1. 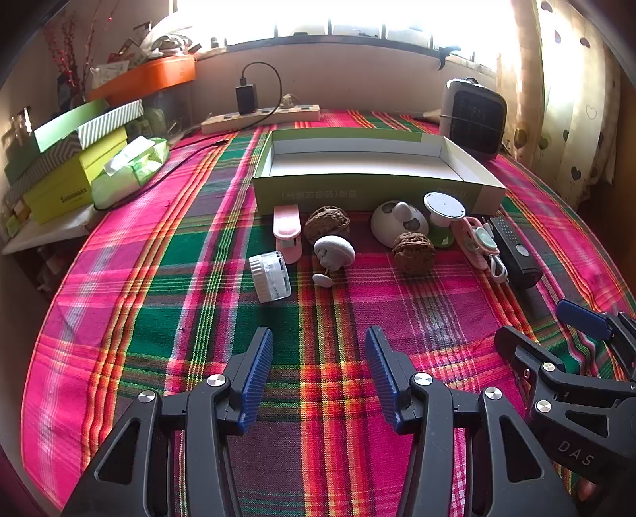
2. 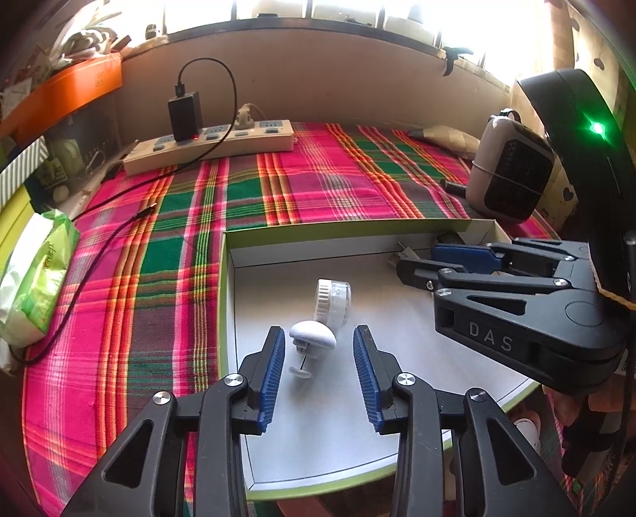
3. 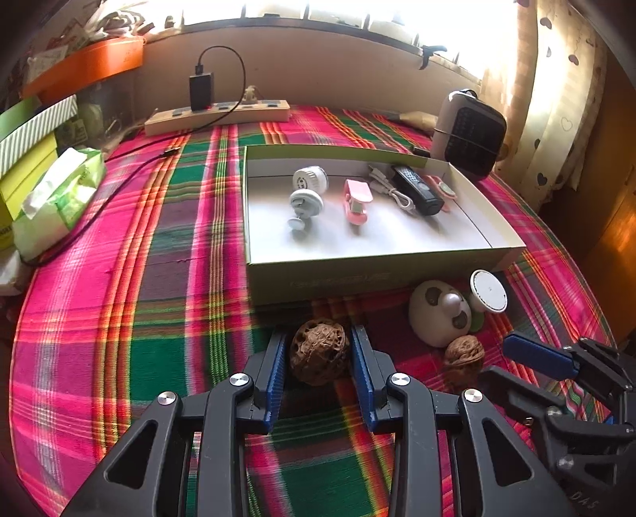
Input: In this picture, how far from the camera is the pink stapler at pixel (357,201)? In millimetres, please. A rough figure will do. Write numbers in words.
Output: One hundred seventy-six millimetres.
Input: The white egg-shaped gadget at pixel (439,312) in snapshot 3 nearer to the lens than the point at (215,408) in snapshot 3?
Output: No.
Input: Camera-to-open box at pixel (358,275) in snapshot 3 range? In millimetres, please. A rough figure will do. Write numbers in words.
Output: One hundred thirty-two millimetres.
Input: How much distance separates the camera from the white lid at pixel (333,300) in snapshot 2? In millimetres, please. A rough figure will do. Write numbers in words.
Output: One hundred thirty-three millimetres.
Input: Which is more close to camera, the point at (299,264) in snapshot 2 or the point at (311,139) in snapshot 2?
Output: The point at (299,264) in snapshot 2.
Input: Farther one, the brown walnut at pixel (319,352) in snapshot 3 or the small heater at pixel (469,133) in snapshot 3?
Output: The small heater.
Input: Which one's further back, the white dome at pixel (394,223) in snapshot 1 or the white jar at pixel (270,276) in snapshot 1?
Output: The white dome.
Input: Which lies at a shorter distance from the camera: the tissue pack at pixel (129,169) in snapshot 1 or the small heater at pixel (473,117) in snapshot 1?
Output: The tissue pack.
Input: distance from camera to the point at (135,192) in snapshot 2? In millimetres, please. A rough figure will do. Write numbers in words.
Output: Two hundred thirty-three millimetres.
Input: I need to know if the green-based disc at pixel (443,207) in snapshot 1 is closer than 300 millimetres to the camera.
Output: Yes.
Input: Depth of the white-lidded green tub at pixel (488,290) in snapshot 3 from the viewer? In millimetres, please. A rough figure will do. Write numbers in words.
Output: One hundred thirty-one millimetres.
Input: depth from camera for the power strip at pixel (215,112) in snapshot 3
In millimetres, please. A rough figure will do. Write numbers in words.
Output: Three hundred eight millimetres.
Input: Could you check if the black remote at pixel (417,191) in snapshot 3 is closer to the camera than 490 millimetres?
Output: Yes.
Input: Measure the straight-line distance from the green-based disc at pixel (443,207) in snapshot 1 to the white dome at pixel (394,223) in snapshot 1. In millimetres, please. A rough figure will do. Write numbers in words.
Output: Forty millimetres.
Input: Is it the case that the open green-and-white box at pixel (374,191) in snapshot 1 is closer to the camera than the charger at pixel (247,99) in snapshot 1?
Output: Yes.
